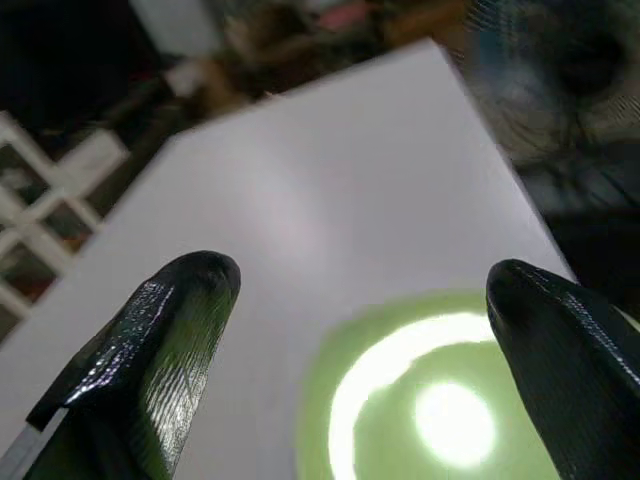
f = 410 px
**Question:** So how far away from us is the plate at (430, 399) in this picture (centimetres)? Leave out the unit.
**Answer:** 26.6

**Question:** For pixel (398, 344) and pixel (228, 267), which is farther from the camera?
**Answer:** pixel (398, 344)

